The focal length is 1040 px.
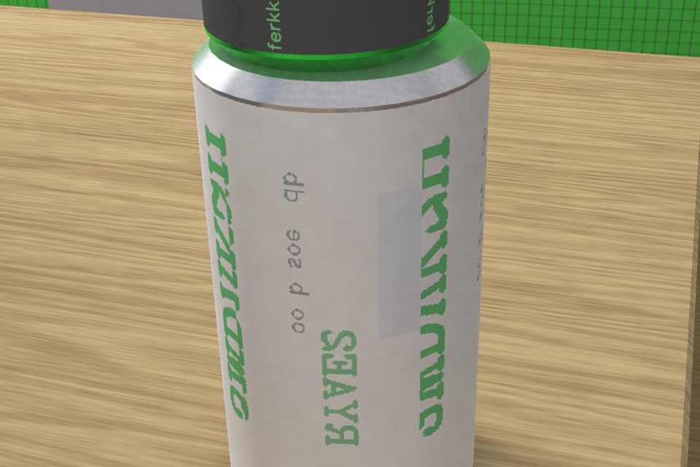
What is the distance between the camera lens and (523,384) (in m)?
0.319

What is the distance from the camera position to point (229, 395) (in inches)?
10.20

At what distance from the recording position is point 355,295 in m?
0.223

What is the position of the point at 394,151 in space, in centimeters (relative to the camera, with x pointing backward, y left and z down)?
(-20.9, -0.9, -1.6)

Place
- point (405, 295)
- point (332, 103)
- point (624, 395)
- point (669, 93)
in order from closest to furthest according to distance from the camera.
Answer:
point (332, 103) → point (405, 295) → point (624, 395) → point (669, 93)

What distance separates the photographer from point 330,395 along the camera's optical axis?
0.774ft

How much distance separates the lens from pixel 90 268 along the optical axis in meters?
0.387

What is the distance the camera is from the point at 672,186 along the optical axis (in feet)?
1.432

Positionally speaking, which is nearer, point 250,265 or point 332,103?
point 332,103

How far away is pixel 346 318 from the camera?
0.226 metres

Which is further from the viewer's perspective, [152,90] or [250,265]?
[152,90]

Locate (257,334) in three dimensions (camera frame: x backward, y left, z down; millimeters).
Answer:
(-236, 21, 23)

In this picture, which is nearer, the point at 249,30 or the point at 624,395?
the point at 249,30

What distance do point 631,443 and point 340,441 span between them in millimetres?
97

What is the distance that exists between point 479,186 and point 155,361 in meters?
0.145

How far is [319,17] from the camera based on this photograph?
20.0cm

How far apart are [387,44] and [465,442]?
11.0 cm

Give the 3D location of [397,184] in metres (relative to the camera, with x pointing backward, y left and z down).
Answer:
(-0.213, -0.010, -0.010)

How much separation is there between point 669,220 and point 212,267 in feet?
0.746

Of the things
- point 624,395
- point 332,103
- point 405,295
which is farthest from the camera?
point 624,395

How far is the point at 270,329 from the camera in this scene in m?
0.233

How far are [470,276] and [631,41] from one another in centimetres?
284.0

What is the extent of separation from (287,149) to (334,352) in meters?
0.049
